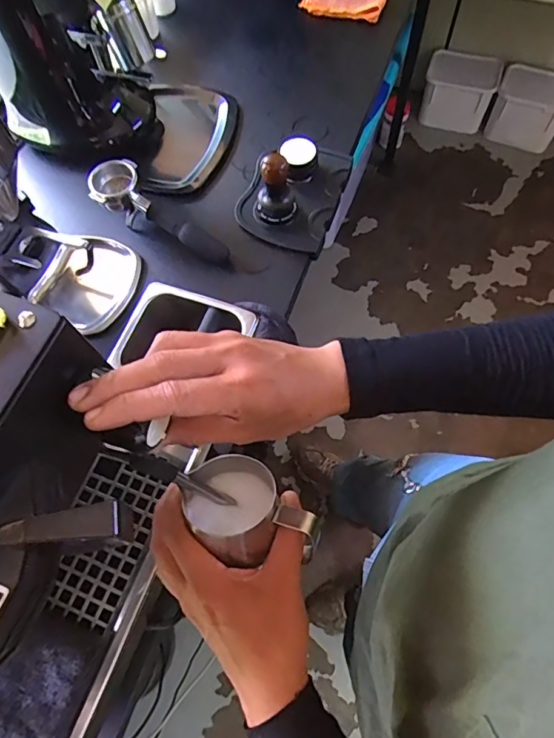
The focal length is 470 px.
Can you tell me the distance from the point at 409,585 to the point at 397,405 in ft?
0.518

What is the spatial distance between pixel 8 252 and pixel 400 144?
5.926 ft

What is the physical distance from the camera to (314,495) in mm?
1494

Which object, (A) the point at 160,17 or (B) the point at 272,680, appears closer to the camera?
(B) the point at 272,680

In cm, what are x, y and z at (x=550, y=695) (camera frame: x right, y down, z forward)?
(12.7, 15.2, 22.0)

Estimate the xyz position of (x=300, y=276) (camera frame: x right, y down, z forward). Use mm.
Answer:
(36, -137, 703)

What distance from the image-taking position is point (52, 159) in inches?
31.93

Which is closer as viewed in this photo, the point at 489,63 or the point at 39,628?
the point at 39,628

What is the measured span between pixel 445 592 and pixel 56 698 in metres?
0.345

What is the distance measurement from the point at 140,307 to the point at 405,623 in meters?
0.524

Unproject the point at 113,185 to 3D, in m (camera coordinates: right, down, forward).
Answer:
(-0.246, -0.276, 0.711)

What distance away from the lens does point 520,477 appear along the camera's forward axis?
0.320m

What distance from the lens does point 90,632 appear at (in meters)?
0.448

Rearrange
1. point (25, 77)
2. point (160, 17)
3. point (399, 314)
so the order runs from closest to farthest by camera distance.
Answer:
point (25, 77)
point (160, 17)
point (399, 314)

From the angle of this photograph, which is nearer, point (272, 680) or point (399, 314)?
point (272, 680)

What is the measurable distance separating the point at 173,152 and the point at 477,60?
157.3 cm

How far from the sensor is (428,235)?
1881mm

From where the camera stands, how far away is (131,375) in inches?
10.69

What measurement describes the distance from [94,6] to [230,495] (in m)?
0.647

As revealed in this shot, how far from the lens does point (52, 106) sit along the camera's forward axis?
2.427ft

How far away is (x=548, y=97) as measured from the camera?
1864mm

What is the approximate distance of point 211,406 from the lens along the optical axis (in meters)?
0.276

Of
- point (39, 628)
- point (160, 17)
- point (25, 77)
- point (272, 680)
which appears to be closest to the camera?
point (272, 680)
